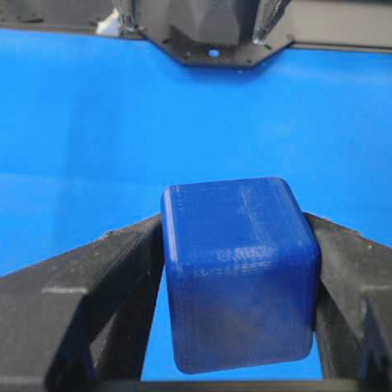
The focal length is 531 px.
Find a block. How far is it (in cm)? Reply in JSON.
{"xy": [236, 279], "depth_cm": 11.2}
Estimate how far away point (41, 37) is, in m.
0.657
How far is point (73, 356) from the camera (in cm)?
8.9
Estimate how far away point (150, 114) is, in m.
0.606
